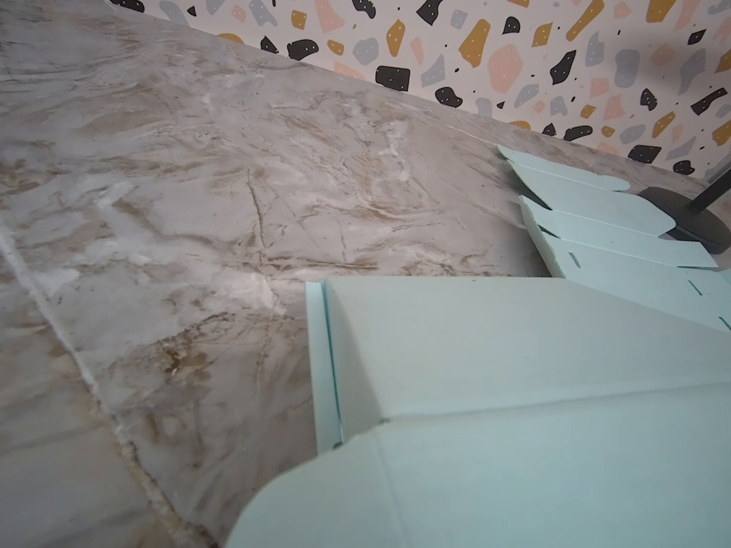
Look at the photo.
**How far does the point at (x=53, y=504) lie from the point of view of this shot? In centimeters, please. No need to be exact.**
10

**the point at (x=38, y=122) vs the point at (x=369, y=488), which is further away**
point at (x=38, y=122)

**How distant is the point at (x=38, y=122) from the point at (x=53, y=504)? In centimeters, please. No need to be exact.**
26

